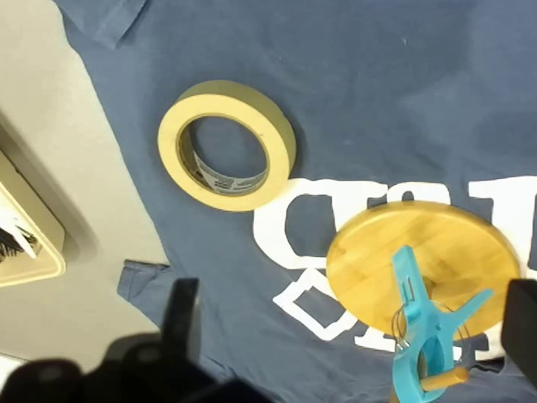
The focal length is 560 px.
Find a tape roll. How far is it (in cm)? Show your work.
Location: (219, 98)
Edges: (170, 107), (284, 183)
Size in pixels = sqrt((284 - 170)**2 + (183 - 107)**2) = 137 px
Real size ~ 11.1 cm
Distance = focal length * real size / size in pixels = 560 * 11.1 / 137 = 45.4 cm
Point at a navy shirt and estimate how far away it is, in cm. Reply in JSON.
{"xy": [495, 80], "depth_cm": 37.8}
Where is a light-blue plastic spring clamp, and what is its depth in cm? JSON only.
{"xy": [433, 325], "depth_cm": 43.1}
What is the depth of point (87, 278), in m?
0.691
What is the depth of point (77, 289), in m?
0.714
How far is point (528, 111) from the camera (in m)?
0.386
